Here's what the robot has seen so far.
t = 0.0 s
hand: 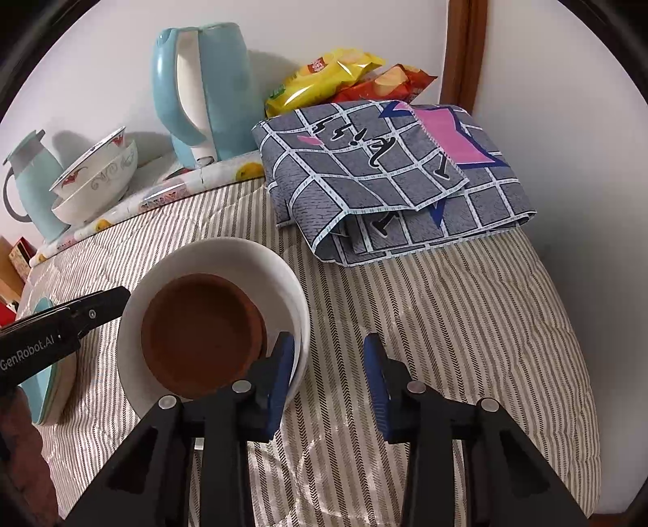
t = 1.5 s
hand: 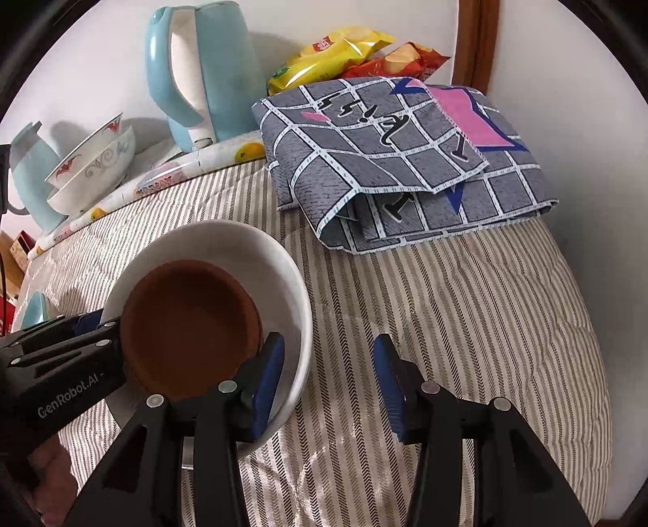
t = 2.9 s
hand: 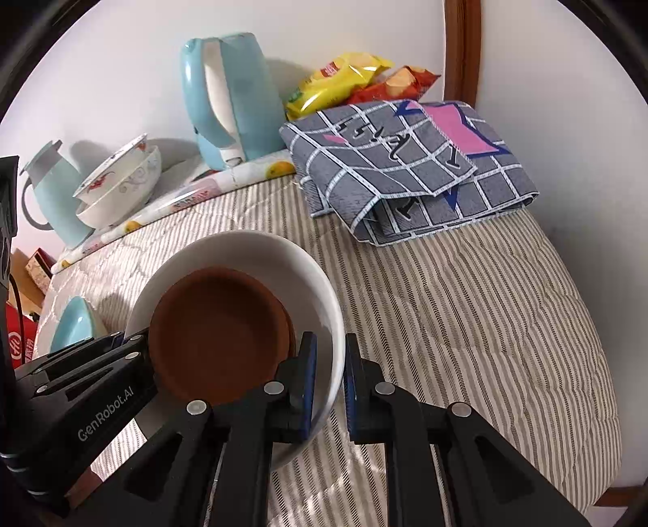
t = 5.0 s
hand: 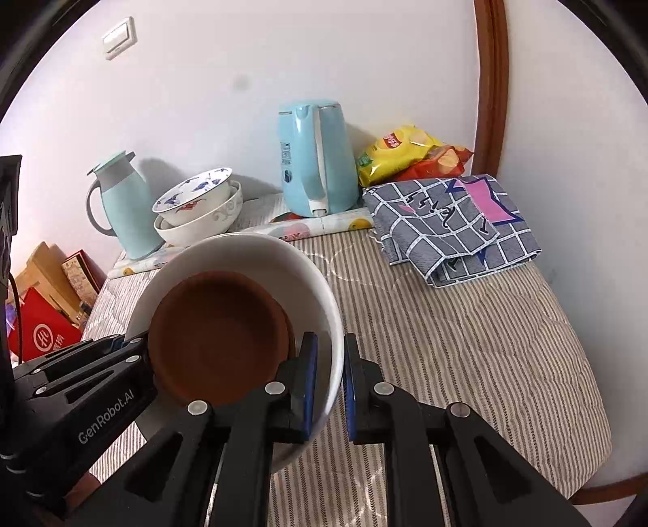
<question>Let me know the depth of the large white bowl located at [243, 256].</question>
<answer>Approx. 133 millimeters</answer>
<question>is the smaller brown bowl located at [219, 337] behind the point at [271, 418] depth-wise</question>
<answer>Yep</answer>
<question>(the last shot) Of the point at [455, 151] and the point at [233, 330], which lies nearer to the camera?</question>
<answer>The point at [233, 330]</answer>
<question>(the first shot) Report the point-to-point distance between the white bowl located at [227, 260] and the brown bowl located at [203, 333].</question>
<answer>Approx. 47 millimeters</answer>
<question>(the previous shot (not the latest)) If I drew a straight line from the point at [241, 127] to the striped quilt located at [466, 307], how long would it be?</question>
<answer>Approx. 327 millimeters</answer>
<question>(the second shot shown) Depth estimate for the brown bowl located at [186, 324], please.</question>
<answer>Approx. 113 millimeters</answer>
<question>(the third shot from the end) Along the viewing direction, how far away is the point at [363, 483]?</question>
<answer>Approx. 103 millimeters</answer>
